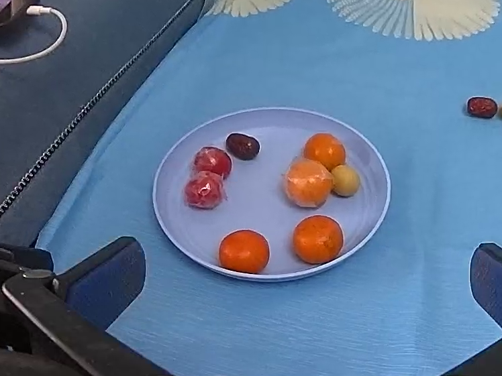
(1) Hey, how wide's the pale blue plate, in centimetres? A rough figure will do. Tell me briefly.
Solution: I'd estimate 20 centimetres.
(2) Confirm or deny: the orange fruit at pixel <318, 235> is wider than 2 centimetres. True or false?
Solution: True.
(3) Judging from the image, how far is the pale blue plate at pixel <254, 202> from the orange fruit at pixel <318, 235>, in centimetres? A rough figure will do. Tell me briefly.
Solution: I get 8 centimetres.
